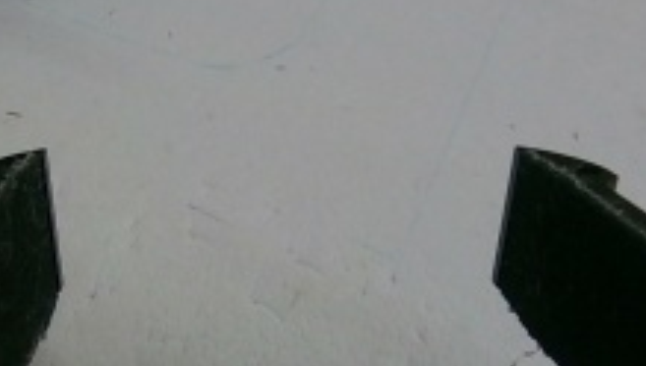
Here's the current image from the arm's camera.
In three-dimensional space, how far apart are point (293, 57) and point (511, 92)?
around 8.3 cm
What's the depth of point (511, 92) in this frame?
around 25.7 cm
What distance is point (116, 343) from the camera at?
around 16.2 cm
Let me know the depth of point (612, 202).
around 9.2 cm
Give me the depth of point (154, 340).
around 16.4 cm
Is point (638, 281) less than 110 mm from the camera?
yes
